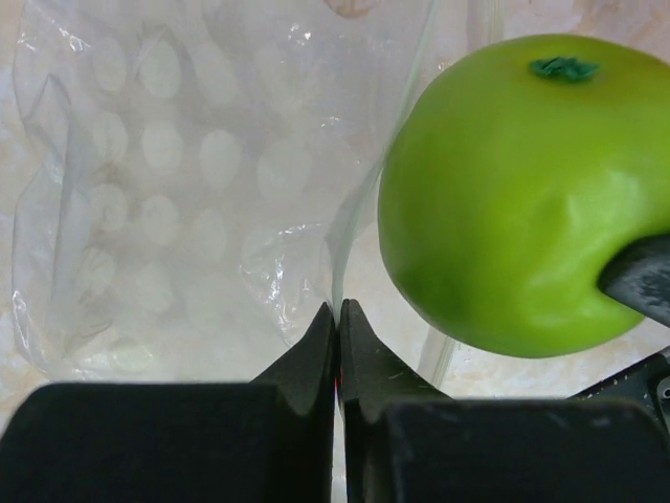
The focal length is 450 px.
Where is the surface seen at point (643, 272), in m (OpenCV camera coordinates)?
(0.059, 0.004, 0.085)

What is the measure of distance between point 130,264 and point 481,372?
0.874 ft

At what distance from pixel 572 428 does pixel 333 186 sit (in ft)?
0.928

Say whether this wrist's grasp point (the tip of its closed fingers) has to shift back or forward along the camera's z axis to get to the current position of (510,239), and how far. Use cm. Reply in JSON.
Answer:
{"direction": "back", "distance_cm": 6.1}

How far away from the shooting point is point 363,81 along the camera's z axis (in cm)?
30.1

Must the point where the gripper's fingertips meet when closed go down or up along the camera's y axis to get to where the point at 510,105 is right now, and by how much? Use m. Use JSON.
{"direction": "up", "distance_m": 0.048}

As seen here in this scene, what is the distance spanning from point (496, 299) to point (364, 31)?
25.5cm

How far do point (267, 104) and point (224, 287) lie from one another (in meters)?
0.124

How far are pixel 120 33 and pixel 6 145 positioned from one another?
96mm

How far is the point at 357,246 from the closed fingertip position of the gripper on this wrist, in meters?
0.170

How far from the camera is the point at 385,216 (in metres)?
0.119

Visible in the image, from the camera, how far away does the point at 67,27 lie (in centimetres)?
26.8

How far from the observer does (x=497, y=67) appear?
9.7 cm

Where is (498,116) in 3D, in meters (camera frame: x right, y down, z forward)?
(0.033, -0.027, 0.089)

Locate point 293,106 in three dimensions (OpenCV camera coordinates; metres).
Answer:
(-0.027, -0.095, 0.296)

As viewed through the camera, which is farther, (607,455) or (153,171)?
(153,171)

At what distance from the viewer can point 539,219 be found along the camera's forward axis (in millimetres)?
85

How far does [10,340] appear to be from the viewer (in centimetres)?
28.9

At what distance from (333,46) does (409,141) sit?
0.708ft

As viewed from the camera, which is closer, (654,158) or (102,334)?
(654,158)

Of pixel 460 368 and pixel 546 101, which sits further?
pixel 460 368

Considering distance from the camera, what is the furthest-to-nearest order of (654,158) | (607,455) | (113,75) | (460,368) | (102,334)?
(460,368), (102,334), (113,75), (654,158), (607,455)

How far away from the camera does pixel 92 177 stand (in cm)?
28.3

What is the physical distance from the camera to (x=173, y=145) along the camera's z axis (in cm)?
28.8

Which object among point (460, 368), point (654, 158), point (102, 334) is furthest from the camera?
point (460, 368)

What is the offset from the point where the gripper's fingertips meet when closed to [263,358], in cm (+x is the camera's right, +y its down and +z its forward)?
(-5.2, 5.6, 16.9)

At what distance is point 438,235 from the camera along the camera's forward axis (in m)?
0.099
